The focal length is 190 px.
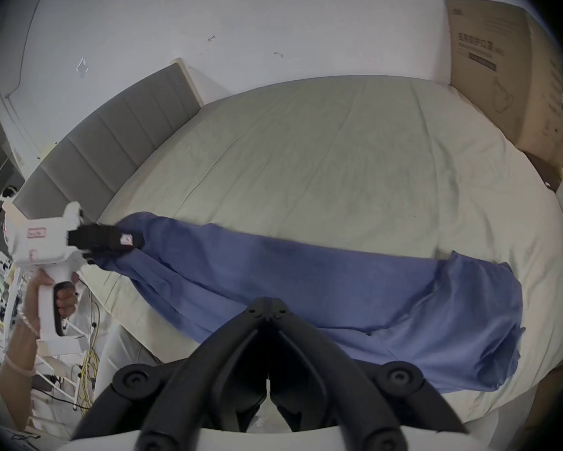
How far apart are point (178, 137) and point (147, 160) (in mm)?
183

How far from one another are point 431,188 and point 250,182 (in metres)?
0.336

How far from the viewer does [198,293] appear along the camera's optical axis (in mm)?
229

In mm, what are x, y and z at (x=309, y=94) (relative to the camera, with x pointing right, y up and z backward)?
(118, 493, -616)

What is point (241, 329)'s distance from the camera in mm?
73

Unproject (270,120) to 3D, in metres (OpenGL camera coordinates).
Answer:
(-0.028, 0.322, -0.535)

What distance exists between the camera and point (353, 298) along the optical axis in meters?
0.195

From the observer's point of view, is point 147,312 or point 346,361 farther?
point 147,312

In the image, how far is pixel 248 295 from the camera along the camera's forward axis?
0.219 meters

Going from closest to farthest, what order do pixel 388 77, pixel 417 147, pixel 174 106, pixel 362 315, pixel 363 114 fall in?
pixel 362 315 → pixel 417 147 → pixel 363 114 → pixel 388 77 → pixel 174 106

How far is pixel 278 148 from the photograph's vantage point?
1.389 feet

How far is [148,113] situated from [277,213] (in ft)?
2.963

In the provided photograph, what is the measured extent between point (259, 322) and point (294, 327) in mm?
16

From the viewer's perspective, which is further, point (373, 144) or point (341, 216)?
point (373, 144)

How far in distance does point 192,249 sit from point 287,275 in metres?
0.153

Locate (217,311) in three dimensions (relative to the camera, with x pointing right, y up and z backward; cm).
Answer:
(-7.5, -10.4, -20.8)

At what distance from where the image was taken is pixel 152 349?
0.684 ft

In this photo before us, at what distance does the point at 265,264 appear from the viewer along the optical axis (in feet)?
0.816

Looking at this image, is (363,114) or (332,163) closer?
(332,163)

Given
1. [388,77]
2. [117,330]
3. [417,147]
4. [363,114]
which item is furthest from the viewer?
[388,77]

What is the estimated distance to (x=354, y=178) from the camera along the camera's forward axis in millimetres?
310

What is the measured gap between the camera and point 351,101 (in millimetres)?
509

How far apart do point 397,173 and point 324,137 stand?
0.631 feet
